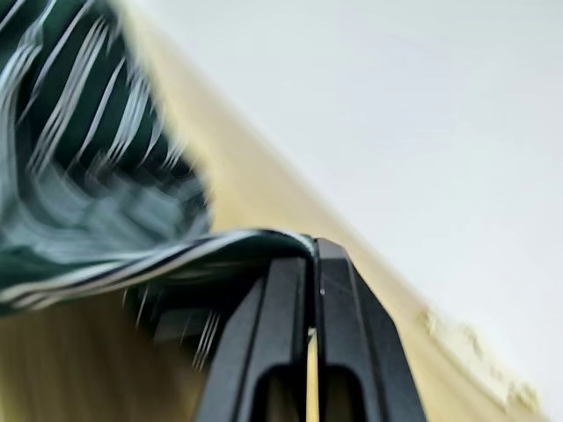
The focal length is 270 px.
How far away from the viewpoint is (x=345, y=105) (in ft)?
2.26

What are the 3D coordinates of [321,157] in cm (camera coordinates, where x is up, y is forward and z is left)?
(18.3, 73.2, -9.6)

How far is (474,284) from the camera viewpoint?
598 millimetres

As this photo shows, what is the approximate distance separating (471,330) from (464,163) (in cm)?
37.4

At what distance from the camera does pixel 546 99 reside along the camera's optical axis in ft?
1.76

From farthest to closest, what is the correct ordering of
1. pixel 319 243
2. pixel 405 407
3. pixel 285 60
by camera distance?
pixel 285 60 > pixel 319 243 > pixel 405 407

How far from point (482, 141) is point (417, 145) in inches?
5.15

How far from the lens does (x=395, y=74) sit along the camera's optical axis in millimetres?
639

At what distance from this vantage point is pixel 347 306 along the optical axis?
64mm

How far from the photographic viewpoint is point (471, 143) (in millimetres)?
603

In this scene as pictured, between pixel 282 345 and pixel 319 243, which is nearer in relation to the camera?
pixel 282 345

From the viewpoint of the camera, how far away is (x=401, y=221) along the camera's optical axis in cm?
68.2

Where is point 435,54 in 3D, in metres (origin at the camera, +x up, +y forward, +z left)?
(0.385, 0.604, -0.338)

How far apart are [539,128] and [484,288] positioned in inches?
13.97

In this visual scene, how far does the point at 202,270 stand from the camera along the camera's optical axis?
0.359 ft

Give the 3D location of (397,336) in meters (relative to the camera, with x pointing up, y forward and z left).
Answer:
(-0.025, 0.060, -0.025)

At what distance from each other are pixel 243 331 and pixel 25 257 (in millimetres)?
128

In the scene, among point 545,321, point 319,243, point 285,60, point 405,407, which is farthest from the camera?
point 285,60

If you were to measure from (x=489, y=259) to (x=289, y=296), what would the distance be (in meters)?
0.69

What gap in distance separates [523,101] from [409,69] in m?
0.25

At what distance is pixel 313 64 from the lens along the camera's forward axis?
2.312ft

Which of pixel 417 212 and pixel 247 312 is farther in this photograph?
pixel 417 212

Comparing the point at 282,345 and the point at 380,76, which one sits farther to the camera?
the point at 380,76
